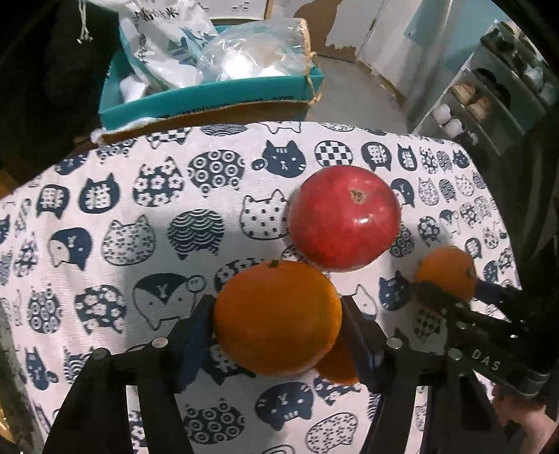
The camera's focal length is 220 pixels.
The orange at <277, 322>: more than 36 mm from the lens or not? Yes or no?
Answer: yes
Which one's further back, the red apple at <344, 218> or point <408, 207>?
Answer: point <408, 207>
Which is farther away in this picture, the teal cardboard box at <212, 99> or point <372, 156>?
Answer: the teal cardboard box at <212, 99>
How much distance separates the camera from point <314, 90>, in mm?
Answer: 324 mm
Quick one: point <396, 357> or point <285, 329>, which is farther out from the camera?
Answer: point <285, 329>
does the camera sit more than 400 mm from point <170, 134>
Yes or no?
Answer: no
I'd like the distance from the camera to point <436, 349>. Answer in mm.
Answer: 151 mm
